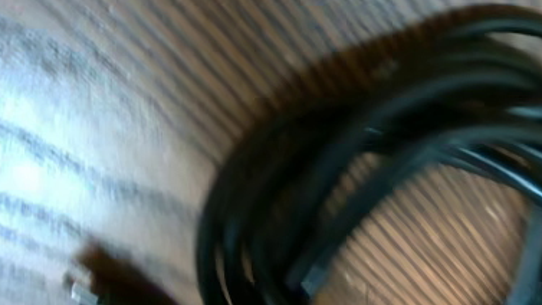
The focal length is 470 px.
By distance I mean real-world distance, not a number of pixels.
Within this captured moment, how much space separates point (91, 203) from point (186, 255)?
0.99 inches

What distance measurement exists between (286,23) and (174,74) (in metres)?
0.023

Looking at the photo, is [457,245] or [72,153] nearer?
[72,153]

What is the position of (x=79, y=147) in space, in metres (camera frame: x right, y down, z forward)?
(-0.038, -0.001, 0.097)

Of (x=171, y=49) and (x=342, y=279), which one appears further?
(x=342, y=279)

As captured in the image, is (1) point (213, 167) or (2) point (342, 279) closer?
(1) point (213, 167)

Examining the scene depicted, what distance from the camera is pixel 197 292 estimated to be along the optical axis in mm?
120

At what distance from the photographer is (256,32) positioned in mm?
89

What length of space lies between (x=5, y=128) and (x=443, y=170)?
0.308 ft

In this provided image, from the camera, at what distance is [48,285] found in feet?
0.373

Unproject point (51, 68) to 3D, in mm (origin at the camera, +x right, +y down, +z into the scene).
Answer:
(-40, -15, 89)

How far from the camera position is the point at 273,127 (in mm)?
98

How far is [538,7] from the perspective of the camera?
0.092 metres

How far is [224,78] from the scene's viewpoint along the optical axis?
0.305 ft

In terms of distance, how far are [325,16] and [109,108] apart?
0.149ft

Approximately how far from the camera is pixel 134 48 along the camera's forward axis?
0.290ft

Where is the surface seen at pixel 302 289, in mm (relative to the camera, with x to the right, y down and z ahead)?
(7, 32, 106)

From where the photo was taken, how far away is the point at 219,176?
0.103m

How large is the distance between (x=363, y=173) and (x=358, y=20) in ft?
0.104

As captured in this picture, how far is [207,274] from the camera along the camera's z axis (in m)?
0.106
